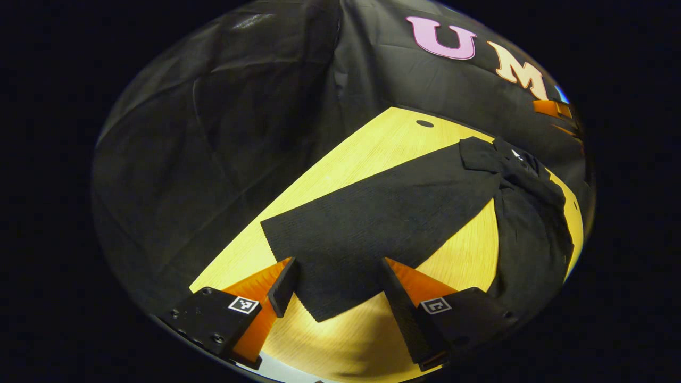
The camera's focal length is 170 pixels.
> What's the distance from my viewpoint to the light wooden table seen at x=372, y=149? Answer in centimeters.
25.0 cm
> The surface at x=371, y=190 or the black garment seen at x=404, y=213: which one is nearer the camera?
the black garment seen at x=404, y=213
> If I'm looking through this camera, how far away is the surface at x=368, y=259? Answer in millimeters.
128 mm
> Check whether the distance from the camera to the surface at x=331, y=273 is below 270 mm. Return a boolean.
true
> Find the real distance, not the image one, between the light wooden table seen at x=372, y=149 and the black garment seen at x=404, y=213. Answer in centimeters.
13.5 cm
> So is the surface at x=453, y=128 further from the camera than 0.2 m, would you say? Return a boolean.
true
